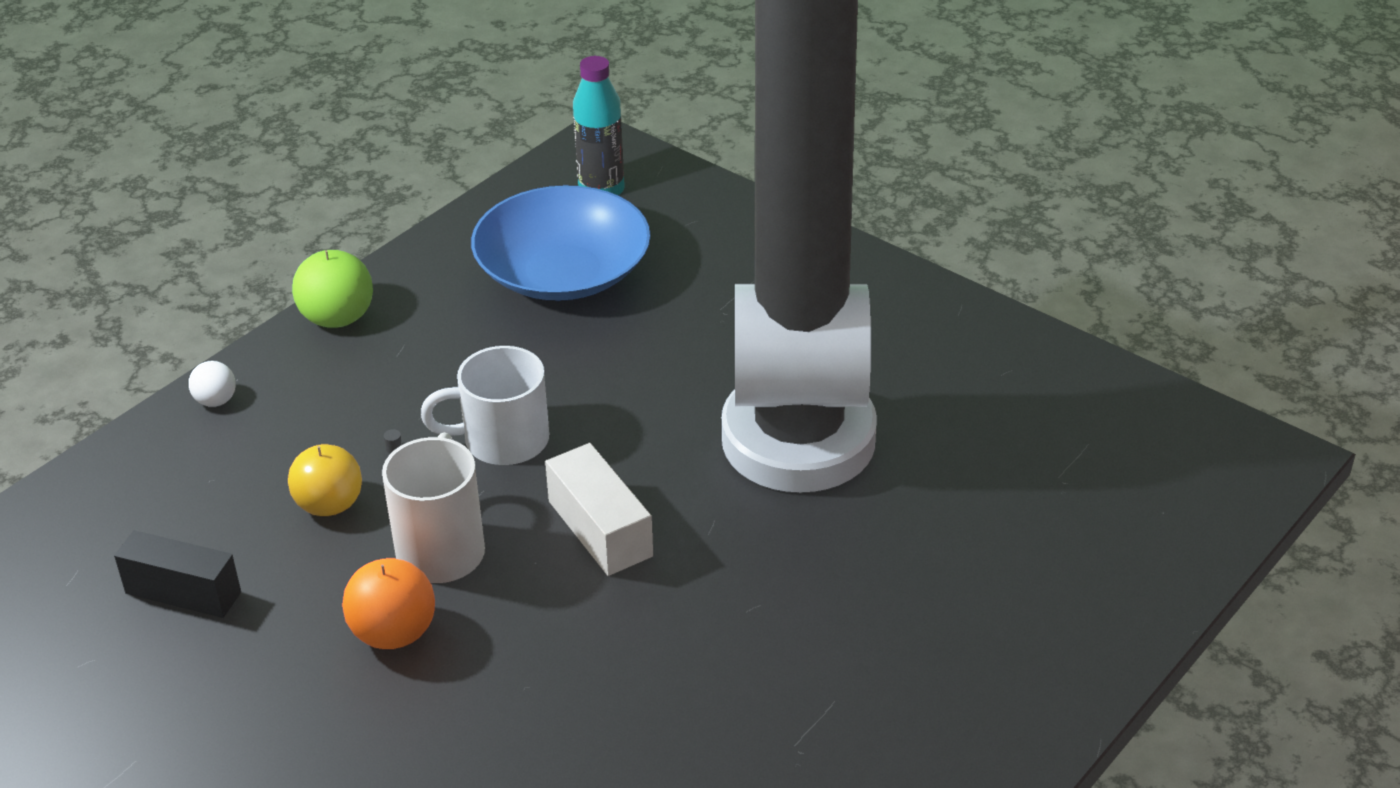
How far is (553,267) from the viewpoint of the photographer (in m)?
2.02

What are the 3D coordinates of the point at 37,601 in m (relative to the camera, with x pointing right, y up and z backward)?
(-0.565, -0.177, -1.684)

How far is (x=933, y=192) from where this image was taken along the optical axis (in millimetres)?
3312

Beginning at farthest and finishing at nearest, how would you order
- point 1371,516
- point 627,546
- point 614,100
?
point 1371,516 → point 614,100 → point 627,546

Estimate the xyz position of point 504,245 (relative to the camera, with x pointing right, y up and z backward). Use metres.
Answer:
(-0.201, 0.153, -2.033)

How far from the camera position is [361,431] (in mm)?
1842

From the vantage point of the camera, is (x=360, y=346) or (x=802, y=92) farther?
(x=360, y=346)

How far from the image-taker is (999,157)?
3387 millimetres

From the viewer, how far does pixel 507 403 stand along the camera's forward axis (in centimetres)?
175.7

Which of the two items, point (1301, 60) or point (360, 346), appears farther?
point (1301, 60)

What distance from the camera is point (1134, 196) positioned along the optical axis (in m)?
3.29

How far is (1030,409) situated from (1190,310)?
4.268 ft

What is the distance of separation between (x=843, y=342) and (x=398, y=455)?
1.284ft

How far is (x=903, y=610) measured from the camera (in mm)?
1662

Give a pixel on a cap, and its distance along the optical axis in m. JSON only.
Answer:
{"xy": [392, 440], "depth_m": 1.806}

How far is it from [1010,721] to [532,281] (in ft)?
2.33

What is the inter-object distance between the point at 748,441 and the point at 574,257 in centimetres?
36.3

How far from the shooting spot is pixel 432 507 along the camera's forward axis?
5.363 ft
